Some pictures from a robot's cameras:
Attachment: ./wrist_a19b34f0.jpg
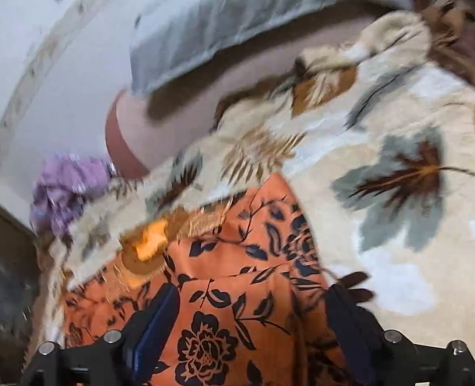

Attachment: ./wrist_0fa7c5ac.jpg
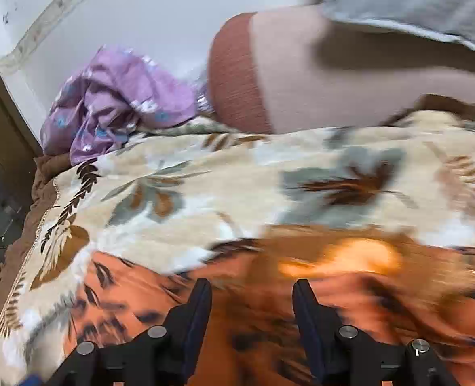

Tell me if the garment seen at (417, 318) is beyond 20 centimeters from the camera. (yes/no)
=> No.
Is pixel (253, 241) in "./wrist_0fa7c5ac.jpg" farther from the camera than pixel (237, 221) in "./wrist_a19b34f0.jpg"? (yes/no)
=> No.
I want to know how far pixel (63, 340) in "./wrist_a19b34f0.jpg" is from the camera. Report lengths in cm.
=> 36.6 centimeters.
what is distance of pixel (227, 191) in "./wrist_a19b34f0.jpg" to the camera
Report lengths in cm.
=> 35.2 centimeters.
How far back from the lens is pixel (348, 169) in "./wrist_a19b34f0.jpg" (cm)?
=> 25.3 centimeters.
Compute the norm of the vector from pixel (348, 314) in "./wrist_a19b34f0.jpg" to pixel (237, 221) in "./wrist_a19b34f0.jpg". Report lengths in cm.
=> 20.8 centimeters.
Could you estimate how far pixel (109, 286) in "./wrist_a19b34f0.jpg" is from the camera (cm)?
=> 37.6 centimeters.
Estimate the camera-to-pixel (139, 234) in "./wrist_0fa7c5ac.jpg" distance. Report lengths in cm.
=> 29.4 centimeters.
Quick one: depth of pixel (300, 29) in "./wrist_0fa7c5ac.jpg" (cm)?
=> 32.0 centimeters.
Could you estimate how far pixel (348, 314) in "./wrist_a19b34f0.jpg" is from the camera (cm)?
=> 7.6 centimeters.
